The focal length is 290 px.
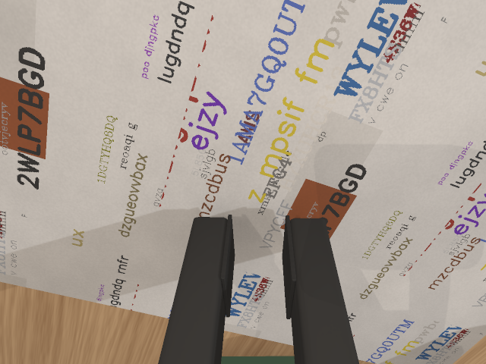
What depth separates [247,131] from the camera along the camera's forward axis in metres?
0.09

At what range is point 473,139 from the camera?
91 millimetres

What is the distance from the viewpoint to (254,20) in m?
0.07

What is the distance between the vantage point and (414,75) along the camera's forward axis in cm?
8.2

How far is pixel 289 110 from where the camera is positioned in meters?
0.09

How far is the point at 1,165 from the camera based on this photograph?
0.09 m

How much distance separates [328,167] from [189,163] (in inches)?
1.78

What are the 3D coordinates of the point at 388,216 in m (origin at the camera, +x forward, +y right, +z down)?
(0.104, 0.052, 0.012)

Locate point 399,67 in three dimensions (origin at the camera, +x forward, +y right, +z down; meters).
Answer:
(0.080, 0.044, -0.032)

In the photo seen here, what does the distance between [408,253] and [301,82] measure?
0.08 metres

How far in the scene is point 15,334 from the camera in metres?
0.18

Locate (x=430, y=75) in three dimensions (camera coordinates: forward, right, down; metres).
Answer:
(0.082, 0.053, -0.030)

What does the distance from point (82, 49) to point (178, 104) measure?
2.8 cm

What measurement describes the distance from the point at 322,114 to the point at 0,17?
0.09m

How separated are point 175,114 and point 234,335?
0.503 feet

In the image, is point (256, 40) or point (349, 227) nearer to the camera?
point (256, 40)

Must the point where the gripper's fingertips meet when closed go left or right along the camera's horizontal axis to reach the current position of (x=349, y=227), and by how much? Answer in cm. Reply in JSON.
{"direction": "right", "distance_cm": 3.4}

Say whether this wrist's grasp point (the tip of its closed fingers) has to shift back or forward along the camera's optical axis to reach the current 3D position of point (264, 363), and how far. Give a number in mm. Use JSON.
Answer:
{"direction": "forward", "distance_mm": 90}

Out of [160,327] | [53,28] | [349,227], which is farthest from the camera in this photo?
[160,327]

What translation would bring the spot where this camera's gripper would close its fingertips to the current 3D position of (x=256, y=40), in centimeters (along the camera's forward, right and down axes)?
(-2.2, -0.2, -5.6)

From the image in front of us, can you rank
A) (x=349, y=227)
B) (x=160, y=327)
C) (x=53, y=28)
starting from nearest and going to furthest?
(x=53, y=28)
(x=349, y=227)
(x=160, y=327)

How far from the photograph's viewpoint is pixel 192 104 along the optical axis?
84mm

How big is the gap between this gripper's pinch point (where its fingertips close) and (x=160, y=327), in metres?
0.12

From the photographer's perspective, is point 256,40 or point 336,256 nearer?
point 256,40

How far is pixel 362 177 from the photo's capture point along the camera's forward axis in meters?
0.10

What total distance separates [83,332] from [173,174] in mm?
149
